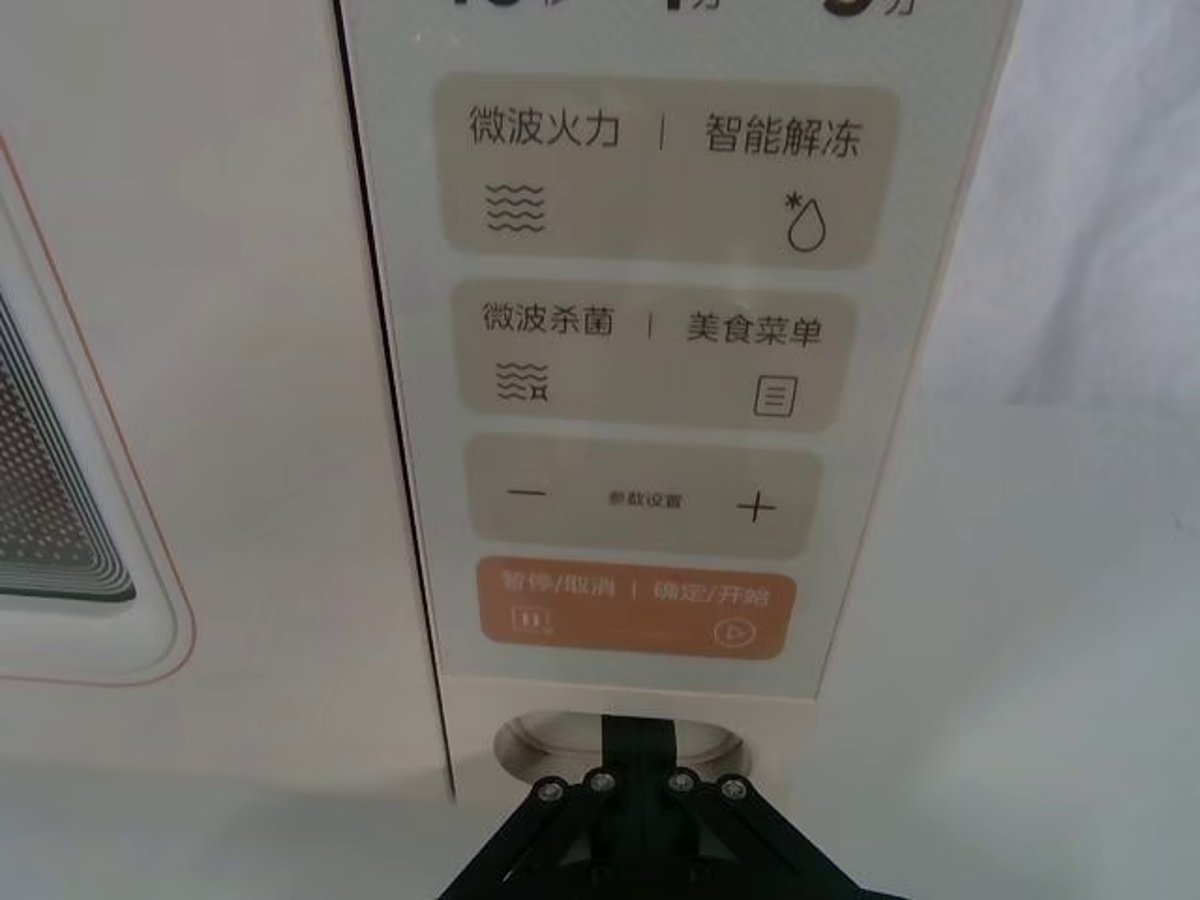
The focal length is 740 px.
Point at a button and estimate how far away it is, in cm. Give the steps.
Location: (555, 492)
Edges: (469, 487), (811, 507)
Apparent size = sqrt((811 - 469)^2 + (507 - 487)^2) = 343 px
Real size ≈ 5.8 cm
Distance from the camera = focal length * real size / apparent size = 740 * 5.8 / 343 = 12.5 cm
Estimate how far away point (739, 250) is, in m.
0.10
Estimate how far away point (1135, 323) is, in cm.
43.9
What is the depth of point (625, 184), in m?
0.10
